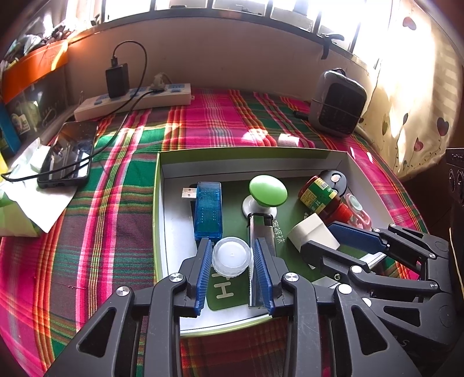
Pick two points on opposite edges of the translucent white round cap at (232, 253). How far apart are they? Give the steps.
Real span ≈ 3.0 cm
Edges: (227, 278), (236, 237)
Apparent span = √((236 − 227)² + (278 − 237)²) = 42 px
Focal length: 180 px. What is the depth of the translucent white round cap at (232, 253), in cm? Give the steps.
Distance = focal length × real span ÷ apparent span = 180 × 3.0 ÷ 42 = 12.9 cm
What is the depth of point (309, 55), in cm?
33.6
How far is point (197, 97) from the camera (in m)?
0.339
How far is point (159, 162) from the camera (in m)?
0.150
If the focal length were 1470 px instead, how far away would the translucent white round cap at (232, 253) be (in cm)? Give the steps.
Distance = focal length × real span ÷ apparent span = 1470 × 3.0 ÷ 42 = 105.0 cm
